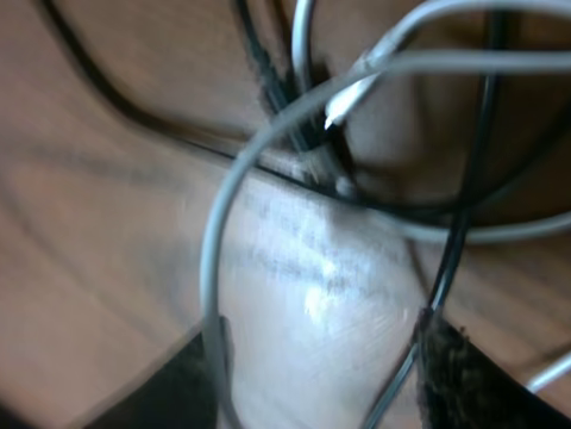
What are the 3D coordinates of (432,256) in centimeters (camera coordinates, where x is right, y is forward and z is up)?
(4.4, 11.3, -1.3)

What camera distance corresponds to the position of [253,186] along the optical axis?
0.13m

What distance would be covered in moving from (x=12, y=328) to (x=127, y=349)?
7.7 centimetres

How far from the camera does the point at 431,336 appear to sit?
0.264ft

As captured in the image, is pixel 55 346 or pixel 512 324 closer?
pixel 512 324

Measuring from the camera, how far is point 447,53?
0.09 metres

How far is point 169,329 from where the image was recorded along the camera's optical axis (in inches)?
6.57

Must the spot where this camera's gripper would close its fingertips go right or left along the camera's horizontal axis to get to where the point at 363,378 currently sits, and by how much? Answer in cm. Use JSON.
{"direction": "right", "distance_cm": 2.1}

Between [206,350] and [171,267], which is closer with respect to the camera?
[206,350]

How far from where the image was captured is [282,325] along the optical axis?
14.3cm

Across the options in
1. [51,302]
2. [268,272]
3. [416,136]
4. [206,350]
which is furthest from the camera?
[51,302]

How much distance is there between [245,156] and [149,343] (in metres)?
0.10

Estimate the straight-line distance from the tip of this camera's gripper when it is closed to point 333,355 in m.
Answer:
0.05

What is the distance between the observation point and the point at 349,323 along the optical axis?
0.13 m

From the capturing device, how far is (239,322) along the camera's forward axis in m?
0.15

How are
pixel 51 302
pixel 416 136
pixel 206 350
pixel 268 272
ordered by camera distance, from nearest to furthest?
pixel 206 350
pixel 416 136
pixel 268 272
pixel 51 302

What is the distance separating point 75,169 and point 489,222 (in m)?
0.15

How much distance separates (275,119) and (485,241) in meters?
0.07

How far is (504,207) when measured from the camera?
0.10 meters

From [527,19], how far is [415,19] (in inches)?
1.01

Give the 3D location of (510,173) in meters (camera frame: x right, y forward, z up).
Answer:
(0.060, 0.097, 0.011)

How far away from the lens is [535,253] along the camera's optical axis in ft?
0.33

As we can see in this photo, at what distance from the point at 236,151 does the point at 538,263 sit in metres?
0.10

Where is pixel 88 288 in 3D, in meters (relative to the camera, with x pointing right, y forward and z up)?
(-0.087, 0.178, -0.033)

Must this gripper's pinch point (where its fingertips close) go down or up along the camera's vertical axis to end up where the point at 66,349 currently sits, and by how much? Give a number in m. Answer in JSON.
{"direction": "down", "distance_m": 0.033}

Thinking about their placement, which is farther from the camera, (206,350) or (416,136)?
(416,136)

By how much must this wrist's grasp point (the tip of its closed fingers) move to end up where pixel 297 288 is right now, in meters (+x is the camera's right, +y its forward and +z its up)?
(-0.003, 0.040, 0.009)
